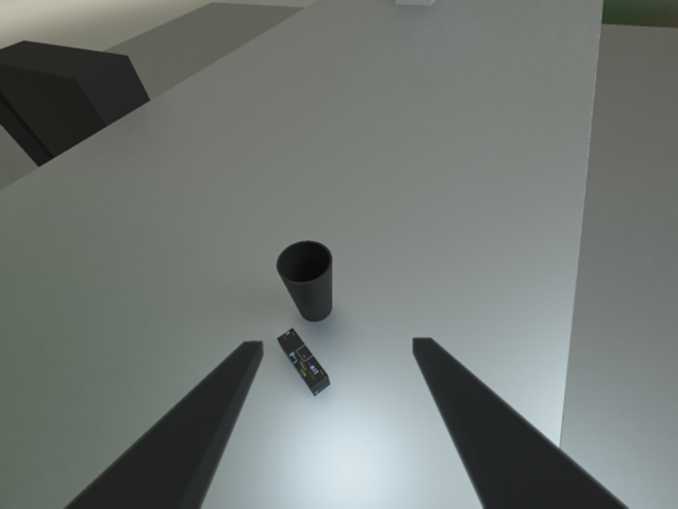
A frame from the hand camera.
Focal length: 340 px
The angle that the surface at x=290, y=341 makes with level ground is 0°.
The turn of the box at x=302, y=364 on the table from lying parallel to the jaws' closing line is 54°.
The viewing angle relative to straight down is 41°.
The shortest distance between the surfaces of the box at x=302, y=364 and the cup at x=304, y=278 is 2.6 cm.
